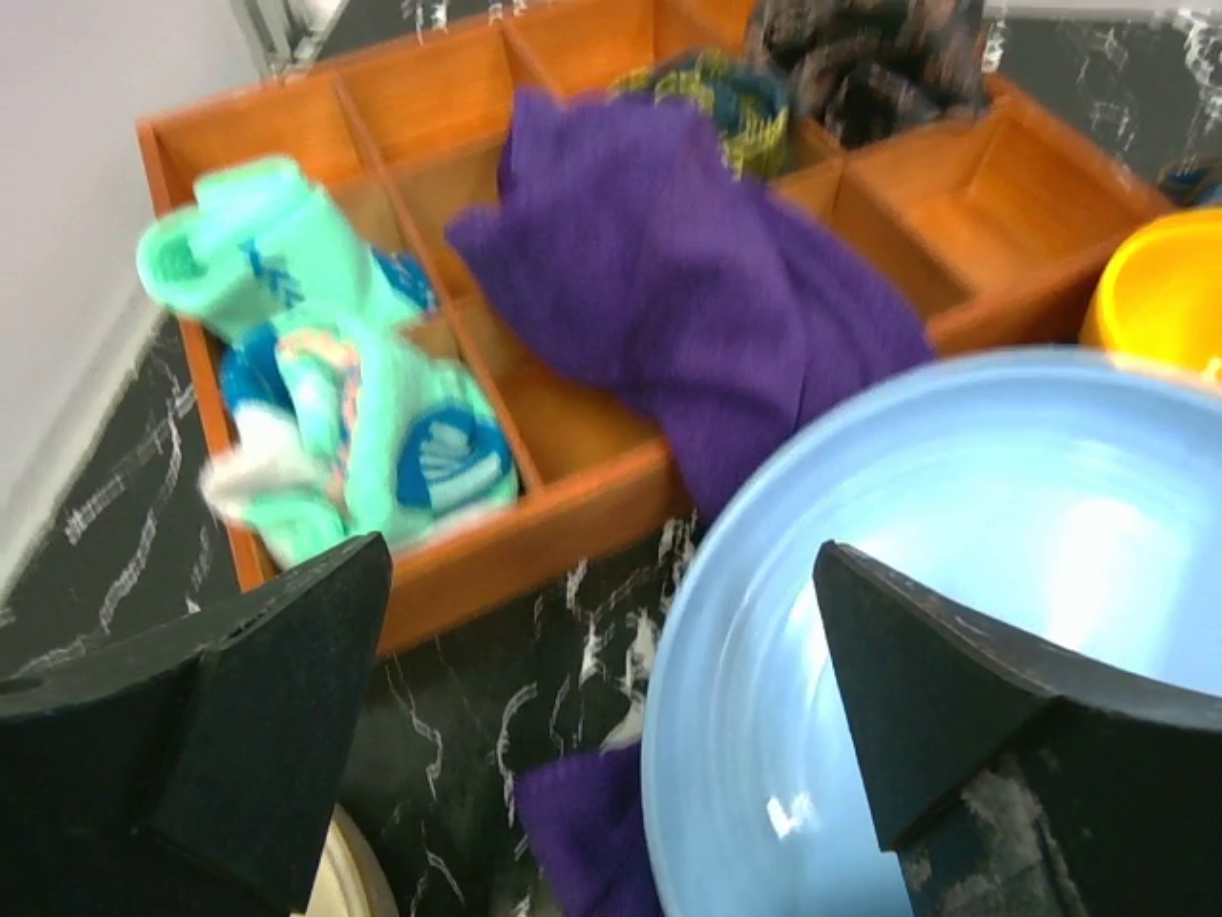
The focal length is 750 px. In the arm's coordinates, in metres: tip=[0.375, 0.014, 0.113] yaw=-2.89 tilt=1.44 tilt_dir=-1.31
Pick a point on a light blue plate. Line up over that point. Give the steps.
Light blue plate: at (1041, 486)
Spot straight below the gripper: (620, 702)
Gap right in the image ≈ 0.116 m
Gap up in the image ≈ 0.041 m
Image right, in the arm's axes = (cos(yaw), sin(yaw)) = (cos(-2.89), sin(-2.89)) = (-0.969, -0.249)
Image up, in the arm's axes = (-sin(yaw), cos(yaw)) = (0.249, -0.969)
Move = gap right × image right + gap up × image up = 0.116 × (-0.969, -0.249) + 0.041 × (0.249, -0.969) = (-0.102, -0.069) m
Goal = tip + move = (0.375, 0.014) + (-0.102, -0.069) = (0.273, -0.055) m
Distance to move = √((-0.102)² + (-0.069)²) = 0.123 m
Lined up to begin with (within 0.02 m)? 0.123 ≥ 0.02, so no
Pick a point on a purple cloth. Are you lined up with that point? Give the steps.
Purple cloth: at (659, 277)
Spot straight below the gripper: (620, 702)
Gap right in the image ≈ 0.014 m
Gap up in the image ≈ 0.098 m
Image right, in the arm's axes = (cos(yaw), sin(yaw)) = (cos(-2.89), sin(-2.89)) = (-0.969, -0.249)
Image up, in the arm's axes = (-sin(yaw), cos(yaw)) = (0.249, -0.969)
Move = gap right × image right + gap up × image up = 0.014 × (-0.969, -0.249) + 0.098 × (0.249, -0.969) = (0.011, -0.098) m
Goal = tip + move = (0.375, 0.014) + (0.011, -0.098) = (0.386, -0.084) m
Distance to move = √(0.011² + (-0.098)²) = 0.099 m
Lined up (within 0.02 m)? 0.099 ≥ 0.02, so no
